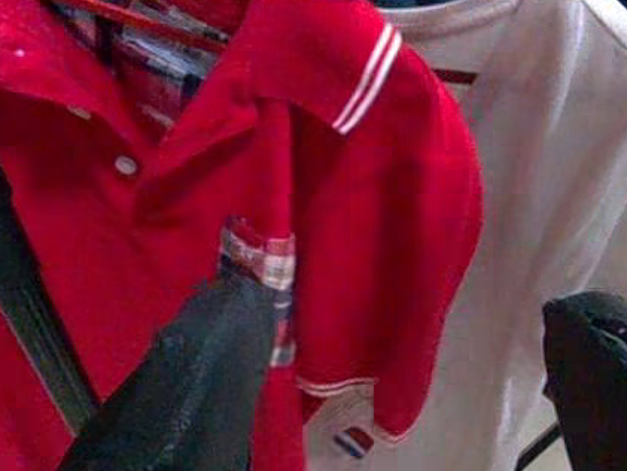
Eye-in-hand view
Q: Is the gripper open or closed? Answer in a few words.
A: It is open.
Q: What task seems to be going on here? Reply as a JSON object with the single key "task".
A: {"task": "reaching toward hanging clothes, probably to handle a garment"}
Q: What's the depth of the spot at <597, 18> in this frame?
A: 29.2 cm
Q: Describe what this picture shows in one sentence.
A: Dark gripper fingers are in front of a red collared shirt with white trim and a plaid patch, with a white garment hanging behind it.
